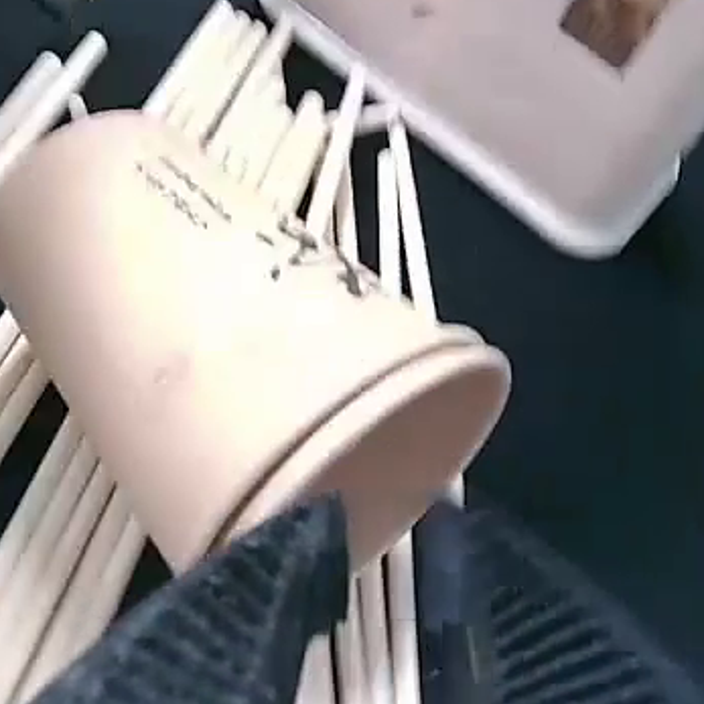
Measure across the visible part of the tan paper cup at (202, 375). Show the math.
True size ≈ 5.5 cm
Edge pixels: (126, 490), (300, 228)
Size in the image = √((300 - 126)² + (490 - 228)²) = 315 px
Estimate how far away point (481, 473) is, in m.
0.234
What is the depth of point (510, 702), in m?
0.094
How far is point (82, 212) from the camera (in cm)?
16.6
